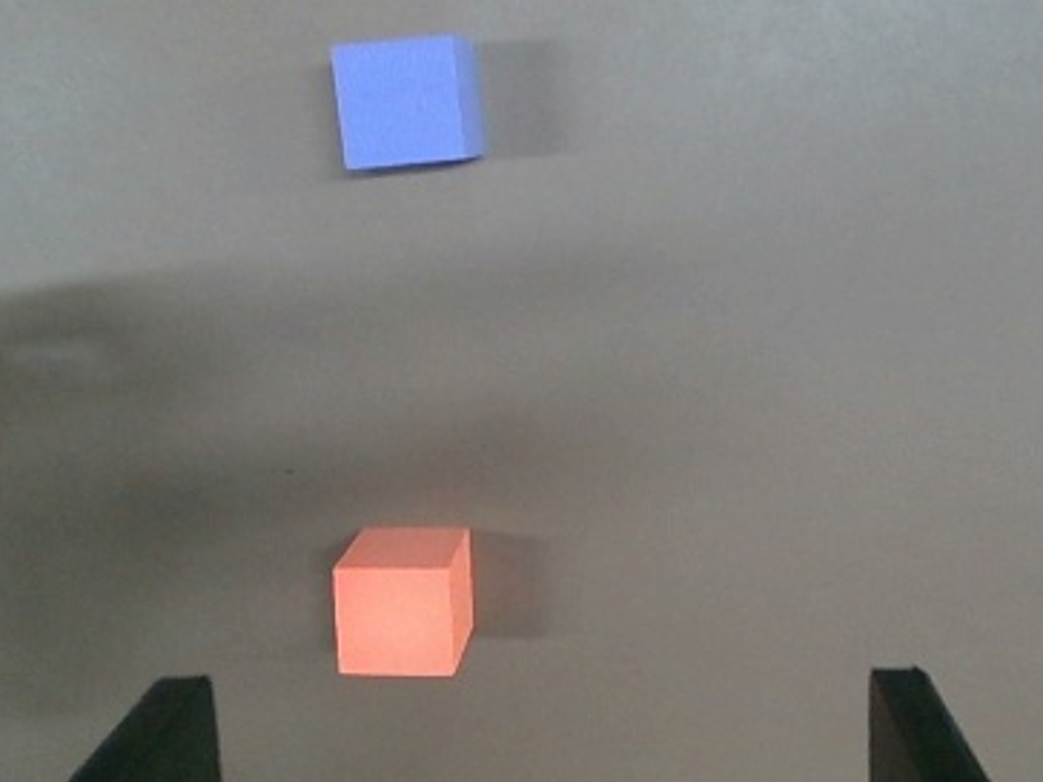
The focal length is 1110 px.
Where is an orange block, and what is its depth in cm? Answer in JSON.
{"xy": [405, 600], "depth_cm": 57.5}
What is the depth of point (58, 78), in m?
0.598
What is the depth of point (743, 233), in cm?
59.4
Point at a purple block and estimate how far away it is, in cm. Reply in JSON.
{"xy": [405, 104], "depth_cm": 53.1}
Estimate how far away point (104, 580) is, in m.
0.647
